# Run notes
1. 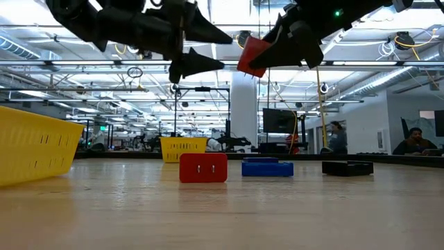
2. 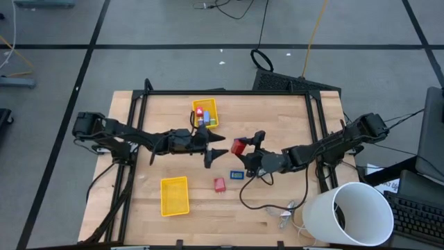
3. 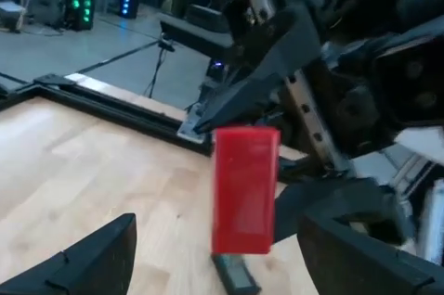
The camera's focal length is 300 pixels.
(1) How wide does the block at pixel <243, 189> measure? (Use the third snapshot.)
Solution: 0.027 meters
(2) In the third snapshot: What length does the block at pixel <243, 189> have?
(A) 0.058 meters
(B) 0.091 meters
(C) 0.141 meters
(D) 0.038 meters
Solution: (A) 0.058 meters
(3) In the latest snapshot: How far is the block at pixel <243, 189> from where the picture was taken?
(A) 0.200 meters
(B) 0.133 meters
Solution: (B) 0.133 meters
